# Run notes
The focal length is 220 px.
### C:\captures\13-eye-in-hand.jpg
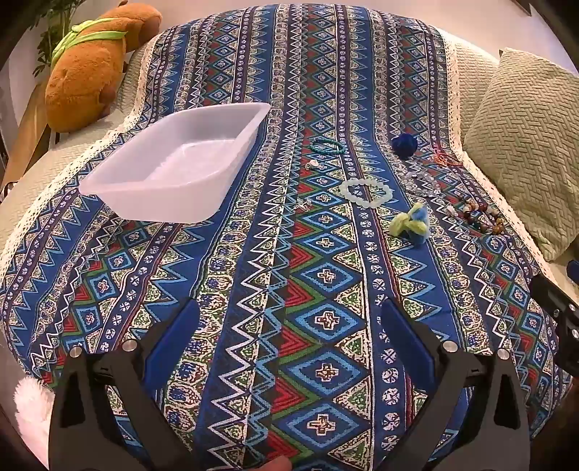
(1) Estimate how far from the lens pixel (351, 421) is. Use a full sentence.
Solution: The camera sees pixel (351, 421) at a depth of 9.0 cm.
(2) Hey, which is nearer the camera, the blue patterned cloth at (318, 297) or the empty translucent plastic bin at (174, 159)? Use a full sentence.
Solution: Out of the blue patterned cloth at (318, 297) and the empty translucent plastic bin at (174, 159), closest to the camera is the blue patterned cloth.
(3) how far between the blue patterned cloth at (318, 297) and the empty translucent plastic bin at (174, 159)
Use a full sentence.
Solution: The 3D distance between the blue patterned cloth at (318, 297) and the empty translucent plastic bin at (174, 159) comes to 34.4 cm.
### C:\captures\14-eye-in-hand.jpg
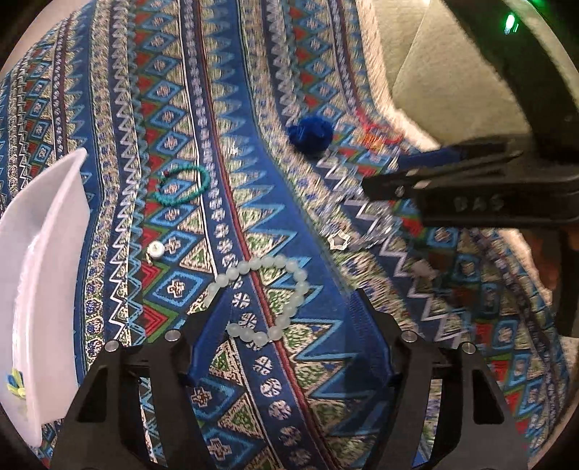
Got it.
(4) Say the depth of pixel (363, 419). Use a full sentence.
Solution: The camera's distance to pixel (363, 419) comes out to 8.4 cm.
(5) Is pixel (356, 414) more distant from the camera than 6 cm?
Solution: Yes
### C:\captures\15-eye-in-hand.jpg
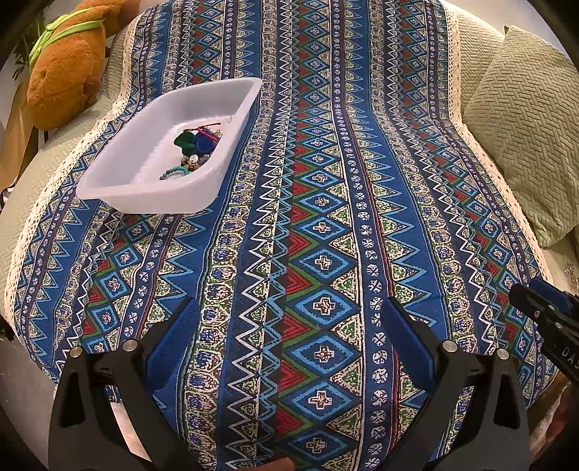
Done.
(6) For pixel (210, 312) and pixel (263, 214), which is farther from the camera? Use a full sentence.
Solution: Looking at pixel (210, 312) and pixel (263, 214), the one further back is pixel (263, 214).
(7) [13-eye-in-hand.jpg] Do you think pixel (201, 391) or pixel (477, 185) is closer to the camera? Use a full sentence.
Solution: Of pixel (201, 391) and pixel (477, 185), the camera is closer to pixel (201, 391).
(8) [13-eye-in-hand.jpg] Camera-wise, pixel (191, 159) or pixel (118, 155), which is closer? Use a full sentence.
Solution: Pixel (191, 159) and pixel (118, 155) differ in depth, and the closer of them is pixel (118, 155).
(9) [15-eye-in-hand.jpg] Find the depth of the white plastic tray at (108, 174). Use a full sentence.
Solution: The white plastic tray at (108, 174) sits 21.9 cm from the camera.
